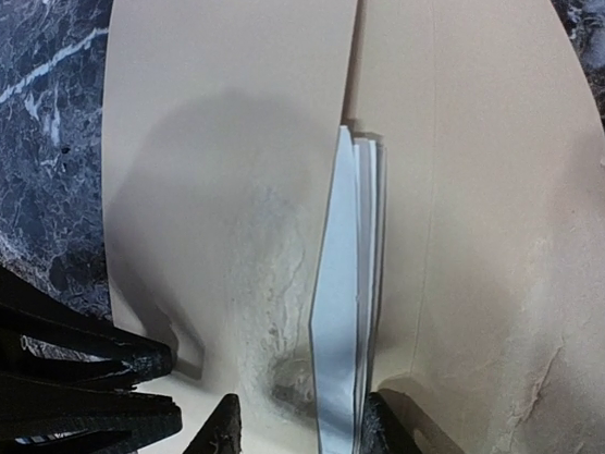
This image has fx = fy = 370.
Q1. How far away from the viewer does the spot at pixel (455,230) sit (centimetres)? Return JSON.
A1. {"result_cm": 8.2}

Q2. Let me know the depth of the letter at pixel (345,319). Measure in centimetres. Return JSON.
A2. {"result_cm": 9.3}

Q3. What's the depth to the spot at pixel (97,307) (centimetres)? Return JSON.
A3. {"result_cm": 13.5}

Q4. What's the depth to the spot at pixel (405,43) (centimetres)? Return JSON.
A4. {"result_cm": 7.9}

